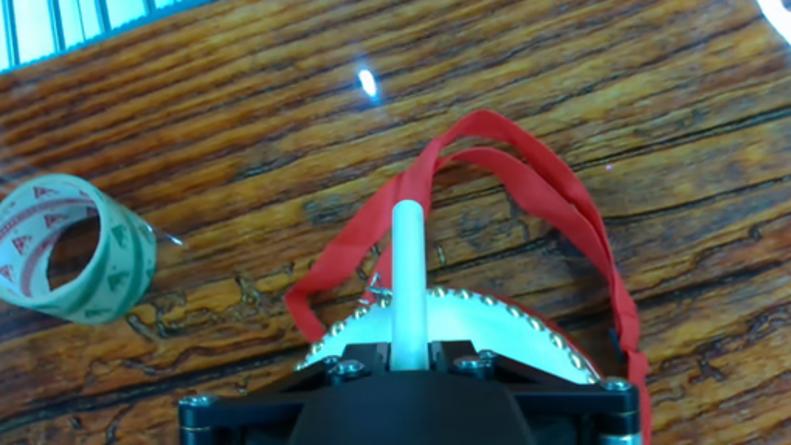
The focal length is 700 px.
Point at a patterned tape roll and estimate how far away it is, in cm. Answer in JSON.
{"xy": [55, 199], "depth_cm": 47.6}
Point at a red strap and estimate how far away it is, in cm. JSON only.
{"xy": [543, 186], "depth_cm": 45.0}
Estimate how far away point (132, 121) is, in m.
0.54
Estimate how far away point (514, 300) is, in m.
0.44
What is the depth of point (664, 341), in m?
0.42
